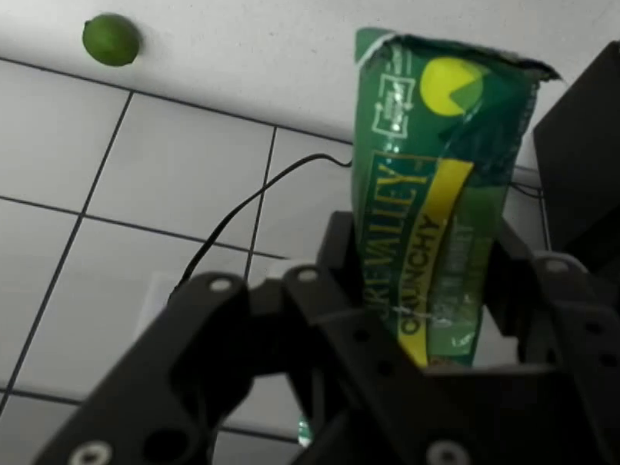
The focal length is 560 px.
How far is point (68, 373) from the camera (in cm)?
56.0
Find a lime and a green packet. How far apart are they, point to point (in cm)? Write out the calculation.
Lime: pixel (112, 39), depth ≈ 65.2 cm
Green packet: pixel (436, 197), depth ≈ 13.4 cm
Offset across the image ≈ 30.8 cm
Depth offset = 65.2 - 13.4 = 51.8 cm
Straight-line distance = √(offset across the image² + depth offset²) = √(30.8² + 51.8²) = 60.3 cm
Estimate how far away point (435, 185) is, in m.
0.133
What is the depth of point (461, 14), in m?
0.612
